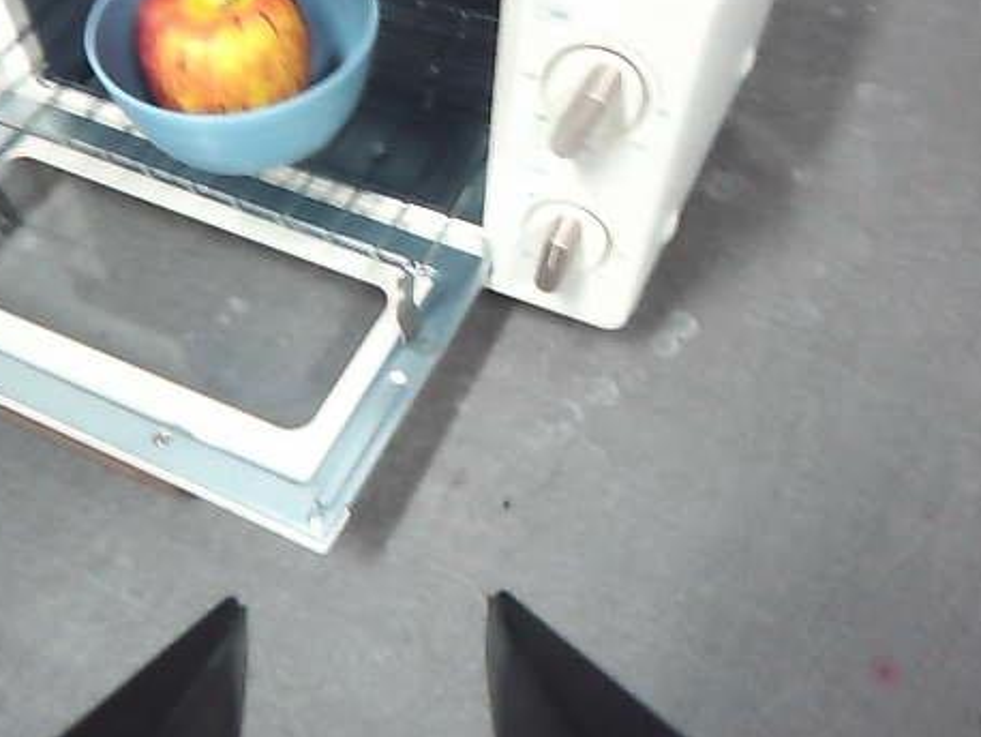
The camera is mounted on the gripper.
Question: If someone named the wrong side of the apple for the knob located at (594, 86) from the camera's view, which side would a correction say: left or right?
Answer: Right

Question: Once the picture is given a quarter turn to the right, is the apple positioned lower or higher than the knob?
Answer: Higher

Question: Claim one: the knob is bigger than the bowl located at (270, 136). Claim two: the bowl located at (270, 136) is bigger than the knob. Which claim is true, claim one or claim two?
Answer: Claim two

